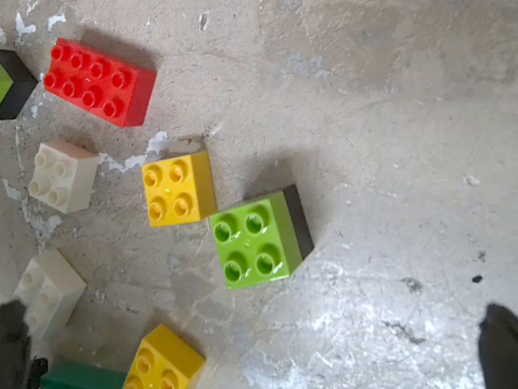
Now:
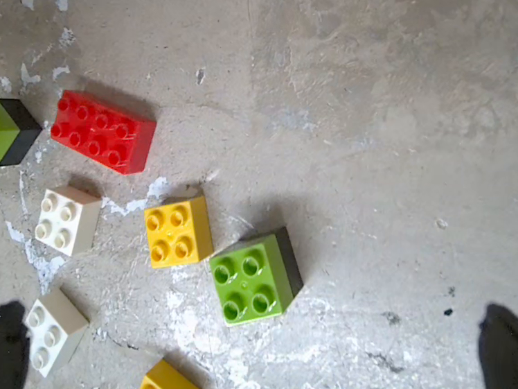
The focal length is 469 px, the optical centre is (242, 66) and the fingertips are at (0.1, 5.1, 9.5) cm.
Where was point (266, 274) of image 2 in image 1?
[271, 233]
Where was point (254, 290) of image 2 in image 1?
[258, 249]
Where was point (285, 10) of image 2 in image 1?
out of view
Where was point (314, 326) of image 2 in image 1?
[325, 292]
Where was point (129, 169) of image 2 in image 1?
[127, 123]
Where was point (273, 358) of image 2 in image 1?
[281, 324]
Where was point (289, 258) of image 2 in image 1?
[298, 218]
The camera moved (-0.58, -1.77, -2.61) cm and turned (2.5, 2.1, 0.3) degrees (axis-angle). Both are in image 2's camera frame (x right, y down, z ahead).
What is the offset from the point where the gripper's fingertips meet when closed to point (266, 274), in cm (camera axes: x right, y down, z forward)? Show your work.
Match in image 1: (271, 233)
Lens distortion: small, but non-square pixels can throw off triangulation
Estimated depth ≈ 22.6 cm
Right of the camera ≈ 1.2 cm
Down from the camera ≈ 9.3 cm
Offset = (right, down, depth) - fingertips = (1.2, 9.3, 22.6) - (0.1, 5.1, 9.5) = (1.1, 4.2, 13.1) cm
Between the fingers? no
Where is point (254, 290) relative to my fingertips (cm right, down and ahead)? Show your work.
Match in image 1: (258, 249)
Lens distortion: small, but non-square pixels can throw off triangulation
Estimated depth ≈ 22.7 cm
Right of the camera ≈ 0.6 cm
Down from the camera ≈ 10.1 cm
Offset = (right, down, depth) - fingertips = (0.6, 10.1, 22.7) - (0.1, 5.1, 9.5) = (0.5, 5.0, 13.2) cm
Between the fingers? no
